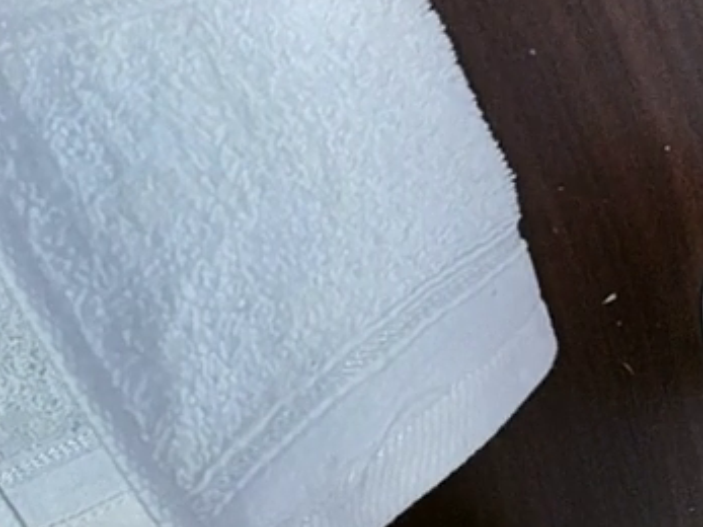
Question: Tell me how much more distant the surface at <683, 82> is than the surface at <402, 258>. No need to be exact. Don't use digits.
Answer: five centimetres

Question: What's the z-distance of the surface at <53, 128> from the camera? No need to be exact. Don't use digits.
Answer: eleven centimetres

Question: Am I right that the surface at <23, 33> is closer to the camera than the surface at <511, 167>, or not? Return a boolean.
Answer: true

Question: Give me the depth of the surface at <535, 15>. No need to be exact. Don't use digits.
Answer: seventeen centimetres

Question: So how far is the surface at <511, 167> from the surface at <53, 128>? No need to be exact. Don't use digits.
Answer: eleven centimetres

Question: Compute the depth of the surface at <1, 432> in camera coordinates. No need to be exact. Don't use digits.
Answer: thirteen centimetres

